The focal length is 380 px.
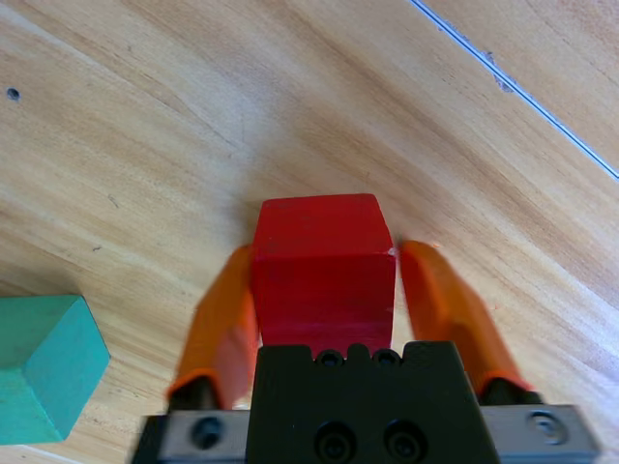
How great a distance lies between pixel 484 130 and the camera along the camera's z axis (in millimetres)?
125

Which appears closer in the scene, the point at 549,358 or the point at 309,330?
the point at 309,330

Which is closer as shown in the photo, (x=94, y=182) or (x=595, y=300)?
(x=94, y=182)

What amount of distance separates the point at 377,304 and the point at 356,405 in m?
0.05

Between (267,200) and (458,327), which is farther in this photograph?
(267,200)

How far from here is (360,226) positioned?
4.57 inches

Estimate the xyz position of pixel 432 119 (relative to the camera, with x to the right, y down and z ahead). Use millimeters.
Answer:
(40, -38, 124)

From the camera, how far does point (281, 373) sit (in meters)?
0.07

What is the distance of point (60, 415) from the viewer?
142 millimetres

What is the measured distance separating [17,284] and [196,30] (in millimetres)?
129

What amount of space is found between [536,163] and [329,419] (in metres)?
0.12

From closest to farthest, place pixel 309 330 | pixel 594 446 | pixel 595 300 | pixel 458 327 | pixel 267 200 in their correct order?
pixel 594 446 → pixel 458 327 → pixel 309 330 → pixel 267 200 → pixel 595 300

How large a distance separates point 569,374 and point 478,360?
0.14 m

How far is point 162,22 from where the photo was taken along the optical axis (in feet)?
0.36

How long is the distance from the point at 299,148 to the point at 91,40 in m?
0.07

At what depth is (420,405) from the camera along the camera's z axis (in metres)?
0.07

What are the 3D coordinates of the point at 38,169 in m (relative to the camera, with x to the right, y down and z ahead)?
(-0.095, -0.023, 0.132)

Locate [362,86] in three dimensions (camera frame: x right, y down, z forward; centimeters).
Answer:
(1.7, -4.6, 11.9)

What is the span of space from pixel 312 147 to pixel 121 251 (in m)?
0.09

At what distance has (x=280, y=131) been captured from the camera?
0.13 m

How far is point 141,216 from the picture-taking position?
5.57 inches

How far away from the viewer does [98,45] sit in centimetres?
11.3

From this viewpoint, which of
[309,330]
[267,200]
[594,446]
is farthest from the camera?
[267,200]
